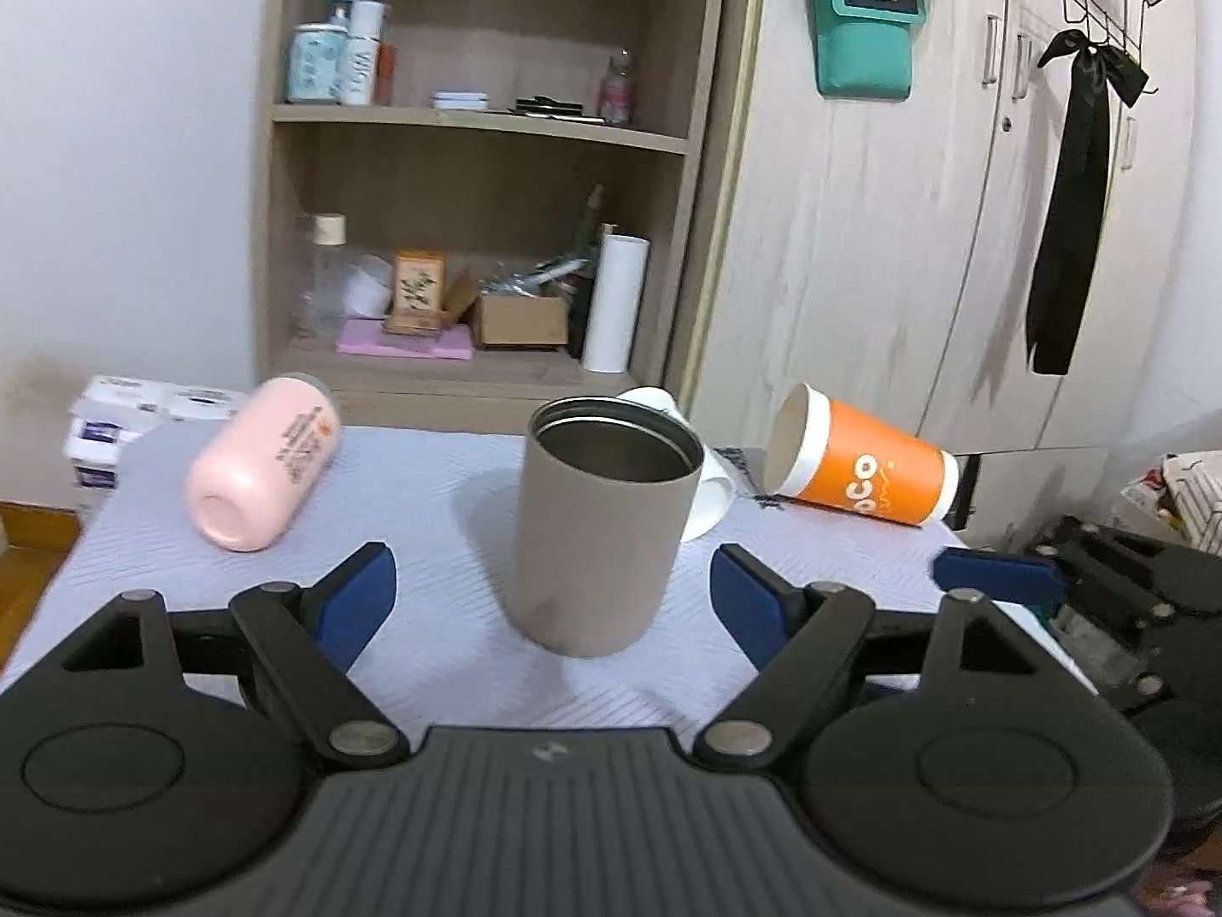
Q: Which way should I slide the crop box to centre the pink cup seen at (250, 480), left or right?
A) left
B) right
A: A)
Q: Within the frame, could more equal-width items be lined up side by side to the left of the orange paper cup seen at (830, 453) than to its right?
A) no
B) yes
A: B)
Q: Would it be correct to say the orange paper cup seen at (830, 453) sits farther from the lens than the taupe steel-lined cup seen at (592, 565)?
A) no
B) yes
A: B)
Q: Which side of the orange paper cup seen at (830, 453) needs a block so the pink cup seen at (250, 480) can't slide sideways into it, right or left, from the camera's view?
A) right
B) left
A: B)
